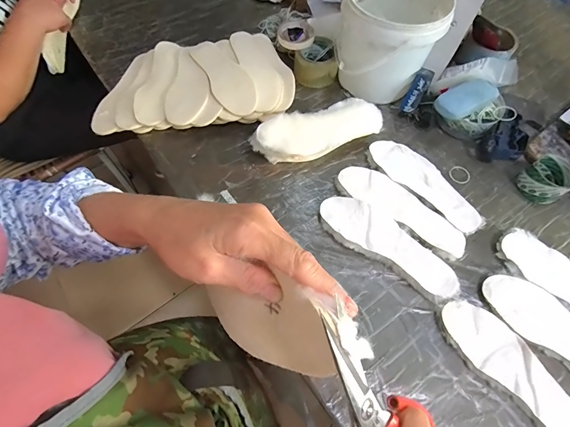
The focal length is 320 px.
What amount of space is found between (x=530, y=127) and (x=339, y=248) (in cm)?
52.8

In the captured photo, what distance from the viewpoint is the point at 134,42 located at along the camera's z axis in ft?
2.69

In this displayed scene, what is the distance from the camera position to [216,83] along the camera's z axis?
2.256 feet

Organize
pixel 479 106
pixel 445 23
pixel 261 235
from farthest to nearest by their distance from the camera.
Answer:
pixel 479 106 → pixel 445 23 → pixel 261 235

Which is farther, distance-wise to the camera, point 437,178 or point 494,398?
point 437,178

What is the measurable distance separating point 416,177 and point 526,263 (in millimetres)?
239

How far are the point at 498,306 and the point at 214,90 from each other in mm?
667

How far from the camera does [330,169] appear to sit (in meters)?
0.66

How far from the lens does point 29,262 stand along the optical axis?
0.28 m

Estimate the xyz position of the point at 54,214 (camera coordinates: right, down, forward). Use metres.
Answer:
(-0.177, 0.001, 0.247)

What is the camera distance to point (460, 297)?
537 millimetres

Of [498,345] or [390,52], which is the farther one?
[390,52]

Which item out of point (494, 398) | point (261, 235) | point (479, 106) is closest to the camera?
point (261, 235)

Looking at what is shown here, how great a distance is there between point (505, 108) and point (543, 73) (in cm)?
25.4

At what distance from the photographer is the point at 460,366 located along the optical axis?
0.49m

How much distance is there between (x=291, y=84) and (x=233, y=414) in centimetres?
63.2

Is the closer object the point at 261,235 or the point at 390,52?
the point at 261,235

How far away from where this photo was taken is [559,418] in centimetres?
45.5

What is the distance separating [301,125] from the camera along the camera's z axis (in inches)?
25.10

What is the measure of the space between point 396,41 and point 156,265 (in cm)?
120.9

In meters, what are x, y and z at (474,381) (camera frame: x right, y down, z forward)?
(0.287, 0.254, 0.486)

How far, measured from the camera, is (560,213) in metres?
0.63

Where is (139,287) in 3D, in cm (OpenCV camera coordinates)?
(-62.0, 31.3, 136.4)
